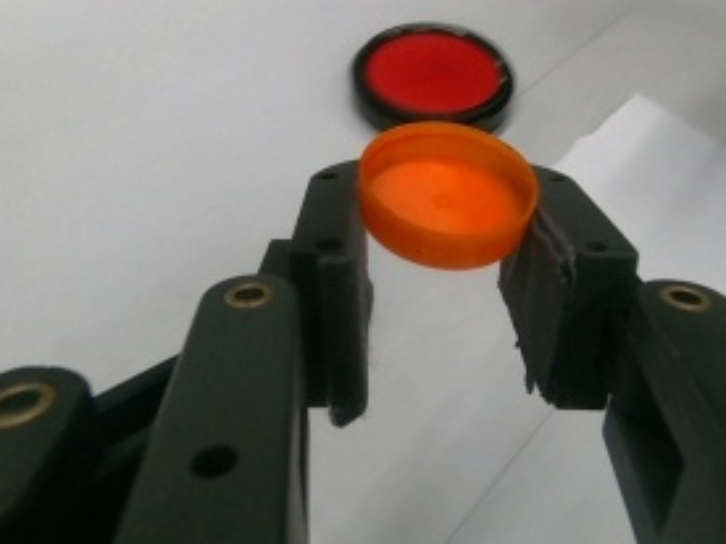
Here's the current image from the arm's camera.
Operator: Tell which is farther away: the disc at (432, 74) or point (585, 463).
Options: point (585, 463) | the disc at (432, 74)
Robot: the disc at (432, 74)
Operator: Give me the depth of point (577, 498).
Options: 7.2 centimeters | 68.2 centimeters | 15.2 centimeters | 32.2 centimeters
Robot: 15.2 centimeters
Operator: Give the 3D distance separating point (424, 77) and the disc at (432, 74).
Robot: 0.4 centimeters.
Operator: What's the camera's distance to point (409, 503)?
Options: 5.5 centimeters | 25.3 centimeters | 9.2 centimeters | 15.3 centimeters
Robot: 15.3 centimeters
